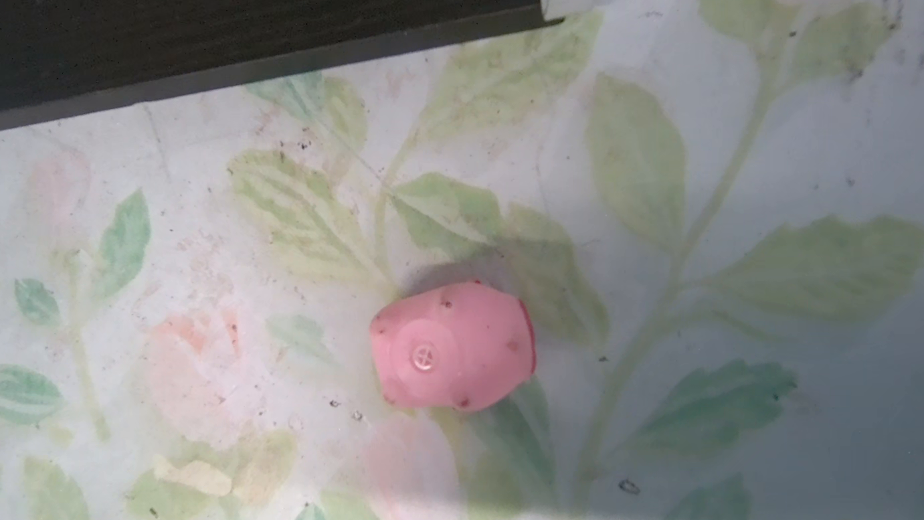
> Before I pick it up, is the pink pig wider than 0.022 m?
yes
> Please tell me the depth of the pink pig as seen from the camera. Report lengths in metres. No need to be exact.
~0.11 m
